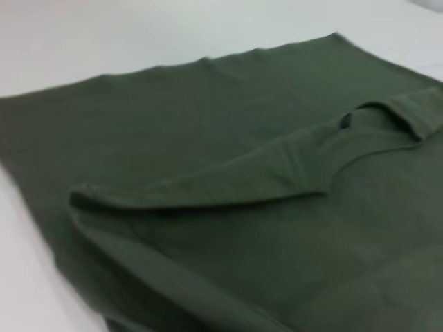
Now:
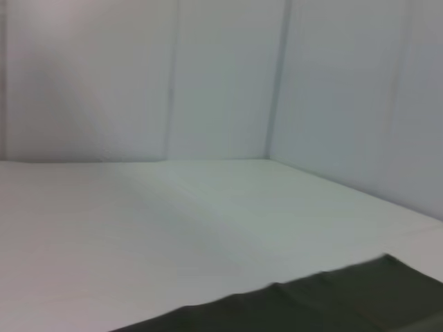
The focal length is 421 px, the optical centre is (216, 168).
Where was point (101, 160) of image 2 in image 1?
out of view
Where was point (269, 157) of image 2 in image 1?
out of view
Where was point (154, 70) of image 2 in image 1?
out of view
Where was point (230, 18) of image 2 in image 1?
out of view
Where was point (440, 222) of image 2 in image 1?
out of view
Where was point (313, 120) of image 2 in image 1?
out of view
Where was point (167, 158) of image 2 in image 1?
out of view
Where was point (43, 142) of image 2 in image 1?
out of view
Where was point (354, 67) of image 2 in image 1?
out of view
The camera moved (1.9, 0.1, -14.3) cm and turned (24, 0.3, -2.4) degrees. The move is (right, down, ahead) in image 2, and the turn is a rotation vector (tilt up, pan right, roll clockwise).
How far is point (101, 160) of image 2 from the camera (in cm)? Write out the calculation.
Match in image 1: out of view, so can't triangulate
Depth ≈ 103.5 cm
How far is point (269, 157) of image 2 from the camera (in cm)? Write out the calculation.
Match in image 1: out of view, so can't triangulate
Depth ≈ 136.0 cm
